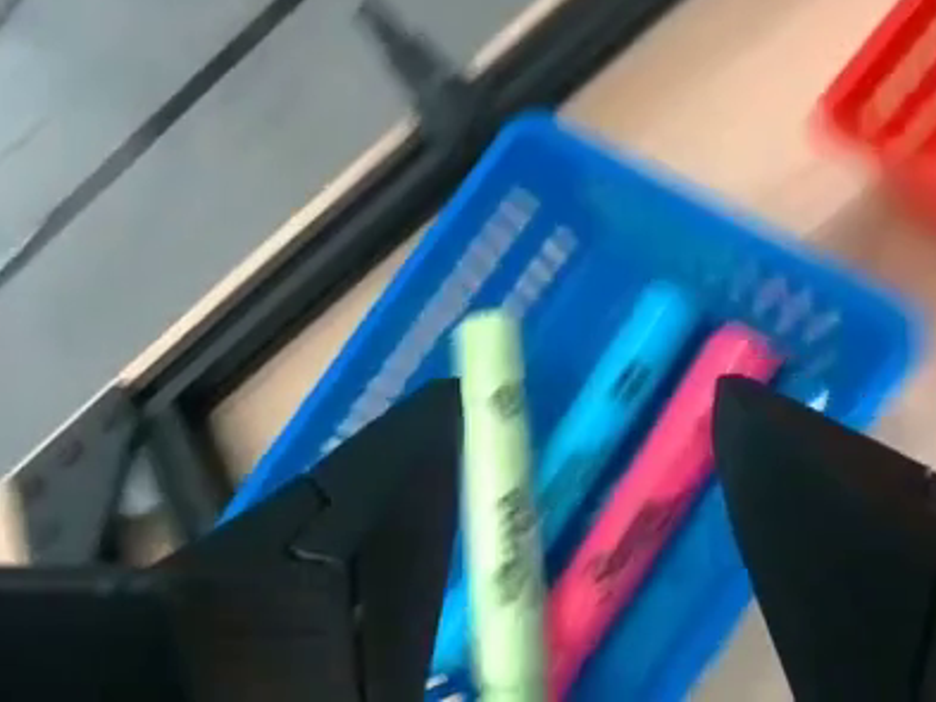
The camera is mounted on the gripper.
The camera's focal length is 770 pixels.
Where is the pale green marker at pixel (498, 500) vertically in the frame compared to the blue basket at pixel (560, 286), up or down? down
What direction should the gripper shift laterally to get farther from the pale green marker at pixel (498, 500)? right
